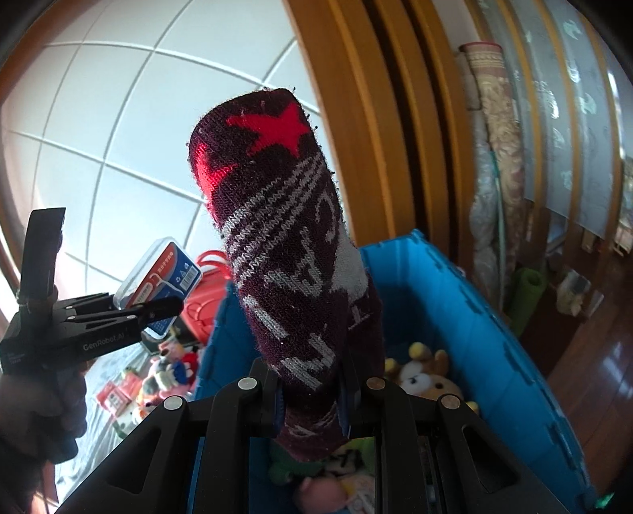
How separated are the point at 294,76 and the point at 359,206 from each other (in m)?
0.47

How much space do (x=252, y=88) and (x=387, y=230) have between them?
0.64m

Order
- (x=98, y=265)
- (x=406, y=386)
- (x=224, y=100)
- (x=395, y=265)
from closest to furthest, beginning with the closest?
1. (x=406, y=386)
2. (x=395, y=265)
3. (x=224, y=100)
4. (x=98, y=265)

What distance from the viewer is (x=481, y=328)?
0.853ft

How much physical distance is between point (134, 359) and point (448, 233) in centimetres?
136.4

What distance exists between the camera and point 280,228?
6.9cm

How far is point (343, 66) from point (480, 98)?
56.5 cm

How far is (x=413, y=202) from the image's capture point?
76.1cm

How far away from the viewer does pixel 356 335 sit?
104 millimetres

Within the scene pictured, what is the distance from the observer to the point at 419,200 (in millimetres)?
763

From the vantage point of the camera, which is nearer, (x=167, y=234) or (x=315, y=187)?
(x=315, y=187)

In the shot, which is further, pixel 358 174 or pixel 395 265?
pixel 358 174

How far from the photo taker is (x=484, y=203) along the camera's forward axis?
765 millimetres

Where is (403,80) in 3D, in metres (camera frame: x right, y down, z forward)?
(0.260, -0.531, 0.567)

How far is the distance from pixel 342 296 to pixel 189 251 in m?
0.84

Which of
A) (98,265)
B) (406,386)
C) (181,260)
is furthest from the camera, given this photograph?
(98,265)

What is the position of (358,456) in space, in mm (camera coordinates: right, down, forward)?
(74, 332, 311)

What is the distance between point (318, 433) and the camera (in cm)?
9.6

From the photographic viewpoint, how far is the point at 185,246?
78.5cm

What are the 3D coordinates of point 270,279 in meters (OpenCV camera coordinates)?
(-0.013, 0.006, 0.069)

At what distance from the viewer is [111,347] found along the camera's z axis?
0.366ft

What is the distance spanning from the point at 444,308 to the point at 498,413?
202 millimetres

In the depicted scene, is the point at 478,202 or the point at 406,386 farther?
the point at 478,202
